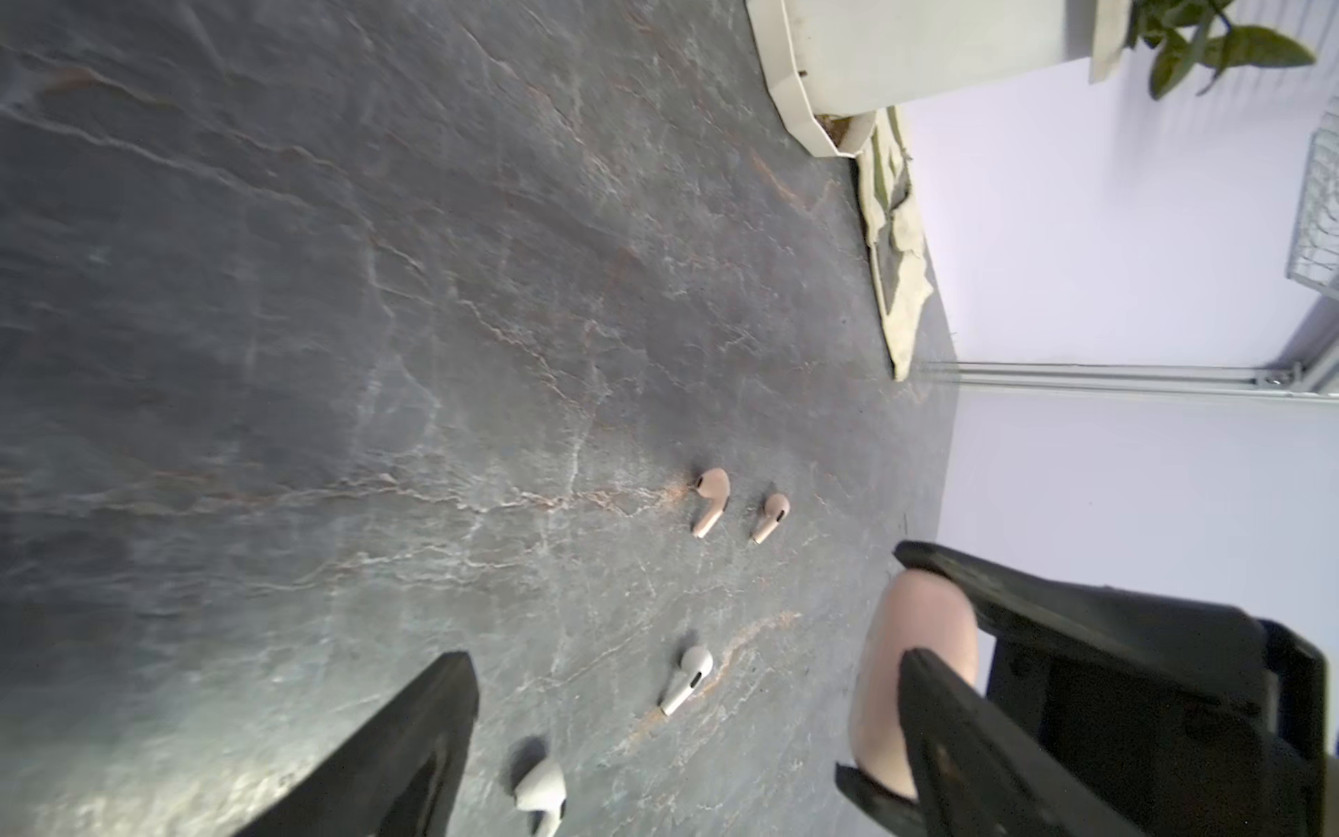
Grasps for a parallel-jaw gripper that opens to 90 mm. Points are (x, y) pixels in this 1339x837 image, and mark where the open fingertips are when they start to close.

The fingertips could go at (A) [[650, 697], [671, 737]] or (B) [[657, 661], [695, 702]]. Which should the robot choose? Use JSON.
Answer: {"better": "B", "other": "slips"}

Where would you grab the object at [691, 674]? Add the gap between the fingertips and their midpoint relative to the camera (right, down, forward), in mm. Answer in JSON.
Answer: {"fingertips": [[665, 640], [696, 702]], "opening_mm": 50, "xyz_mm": [2, 119, 230]}

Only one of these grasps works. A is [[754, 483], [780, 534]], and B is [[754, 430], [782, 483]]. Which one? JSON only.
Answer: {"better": "A", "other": "misses"}

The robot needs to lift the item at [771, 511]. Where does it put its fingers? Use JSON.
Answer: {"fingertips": [[752, 481], [777, 543]]}

